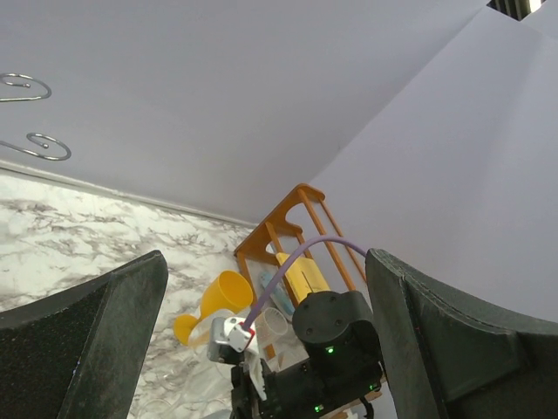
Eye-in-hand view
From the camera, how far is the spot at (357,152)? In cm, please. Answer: Approx. 108.5 cm.
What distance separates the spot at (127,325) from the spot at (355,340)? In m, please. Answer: Approx. 0.237 m.
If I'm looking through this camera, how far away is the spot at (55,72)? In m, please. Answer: Approx. 0.618 m.
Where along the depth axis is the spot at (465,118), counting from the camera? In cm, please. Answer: Approx. 87.6 cm.
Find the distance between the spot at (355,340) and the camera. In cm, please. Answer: Approx. 30.3 cm.
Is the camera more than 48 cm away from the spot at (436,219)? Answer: Yes.
